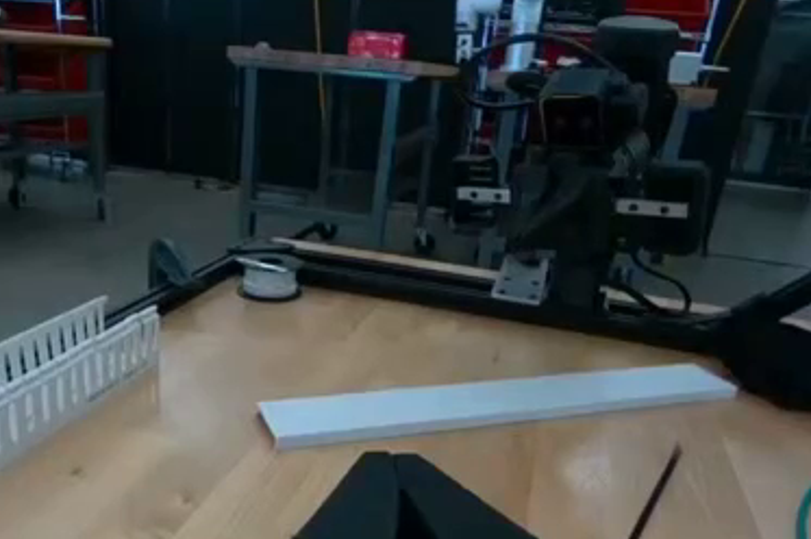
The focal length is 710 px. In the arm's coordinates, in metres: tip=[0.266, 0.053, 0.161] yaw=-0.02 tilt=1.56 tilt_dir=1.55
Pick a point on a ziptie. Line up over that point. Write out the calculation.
Ziptie: at (642, 518)
Where the gripper would land: below the image
Error right in the image ≈ 0.184 m
Error up in the image ≈ 0.256 m
Image right, in the arm's axes = (cos(yaw), sin(yaw)) = (cos(-0.02), sin(-0.02)) = (1.000, -0.020)
Image up, in the arm's axes = (-sin(yaw), cos(yaw)) = (0.020, 1.000)
Move = error right × image right + error up × image up = 0.184 × (1.000, -0.020) + 0.256 × (0.020, 1.000) = (0.189, 0.252) m
Goal = tip + move = (0.266, 0.053) + (0.189, 0.252) = (0.455, 0.305) m
Length of the move = √(0.189² + 0.252²) = 0.315 m
Already lined up (within 0.02 m)? 0.315 ≥ 0.02, so no
